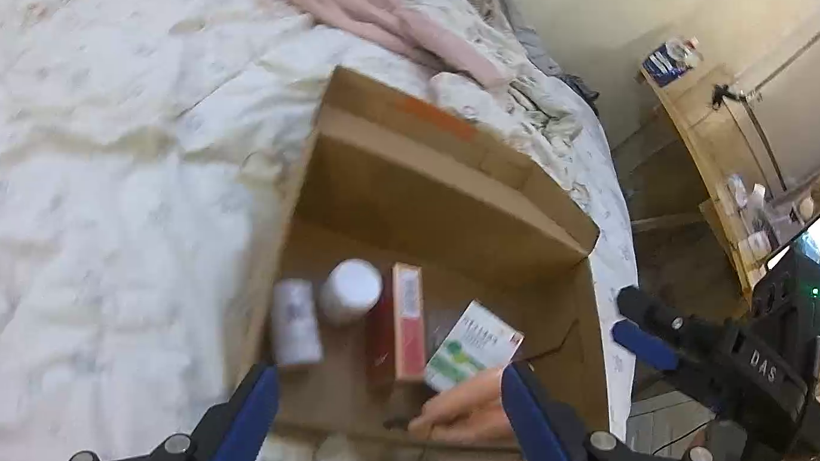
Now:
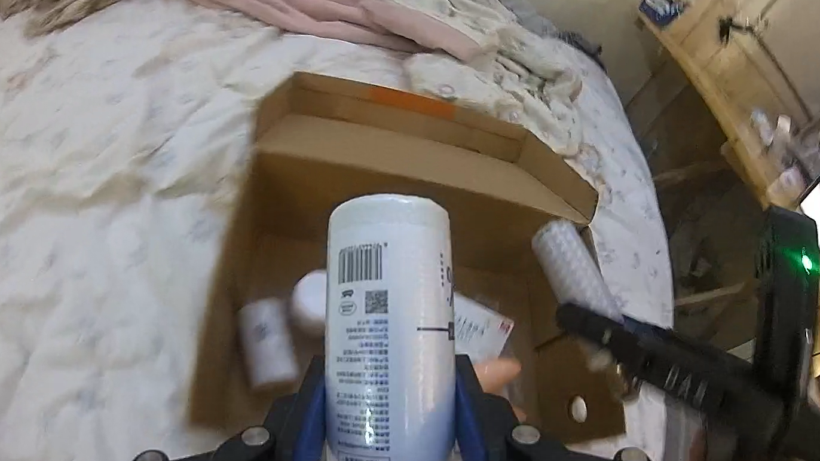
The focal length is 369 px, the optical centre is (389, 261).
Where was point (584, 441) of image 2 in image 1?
out of view
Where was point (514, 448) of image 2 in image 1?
on the gripper
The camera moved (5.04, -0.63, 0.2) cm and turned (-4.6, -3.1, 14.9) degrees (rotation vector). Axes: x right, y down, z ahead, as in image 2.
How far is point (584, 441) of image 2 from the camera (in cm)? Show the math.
In image 1: out of view, so can't triangulate
Depth by eye ≈ 24.6 cm
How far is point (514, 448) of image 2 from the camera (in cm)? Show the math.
In image 1: it moves with the camera, so can't triangulate
Depth by eye ≈ 6.9 cm
